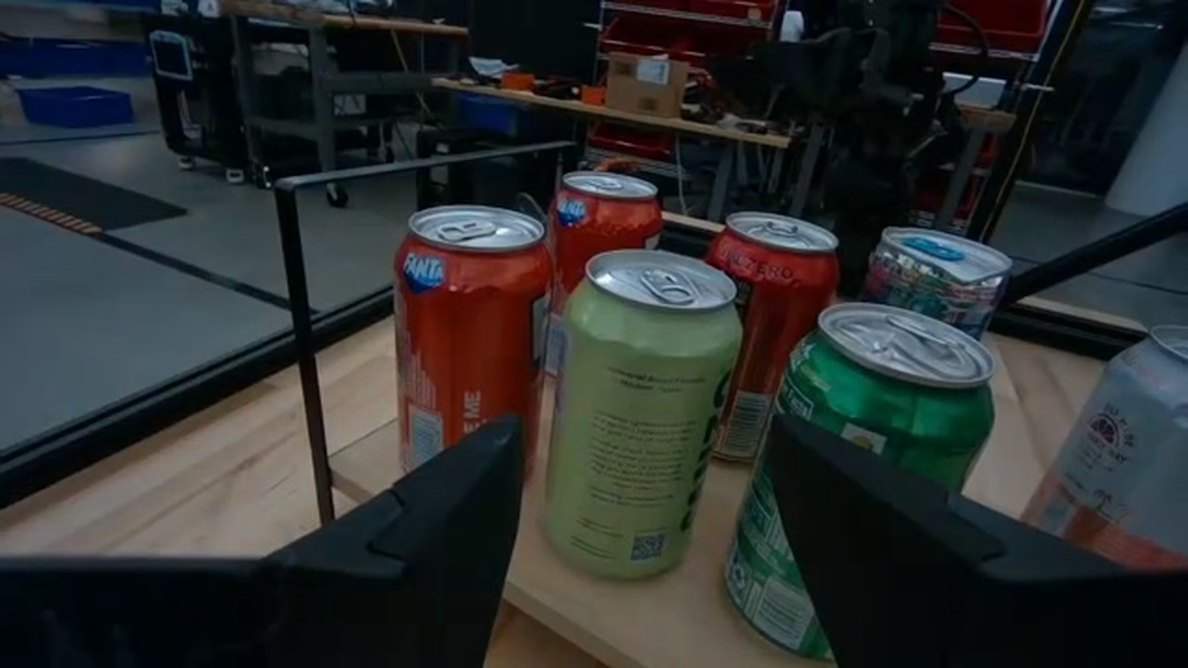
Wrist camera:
Q1. Which is horizontally closer to the left edge of the image, the green can @ (x=654, y=331) or the orange-red can @ (x=472, y=256)?
A1. the orange-red can

Q2. If someone pokes the left side of the green can @ (x=654, y=331) from the camera's perspective, does it slide farther or closer with respect to the orange-red can @ (x=472, y=256)?
A2. farther

